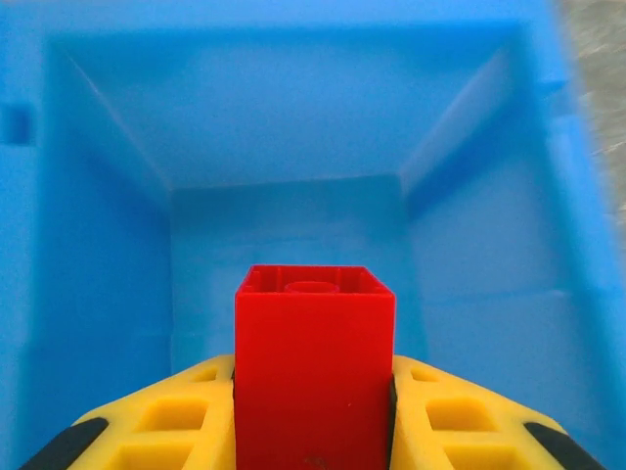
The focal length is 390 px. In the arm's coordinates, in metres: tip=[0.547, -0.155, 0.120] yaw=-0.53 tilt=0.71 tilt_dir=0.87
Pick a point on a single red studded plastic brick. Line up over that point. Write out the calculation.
Single red studded plastic brick: at (313, 372)
Going straight down, the gripper lands at: (313, 378)
Offset right in the picture ≈ -0.002 m
Offset up in the picture ≈ 0.003 m
Picture right, in the arm's axes = (cos(yaw), sin(yaw)) = (cos(-0.53), sin(-0.53)) = (0.863, -0.506)
Picture up, in the arm's axes = (-sin(yaw), cos(yaw)) = (0.506, 0.863)
Move = offset right × picture right + offset up × picture up = -0.002 × (0.863, -0.506) + 0.003 × (0.506, 0.863) = (0.000, 0.004) m
Goal = tip + move = (0.547, -0.155) + (0.000, 0.004) = (0.547, -0.151) m
Length of the move = √(0.000² + 0.004²) = 0.004 m
Lined up already (within 0.02 m)? 0.004 < 0.02, so yes
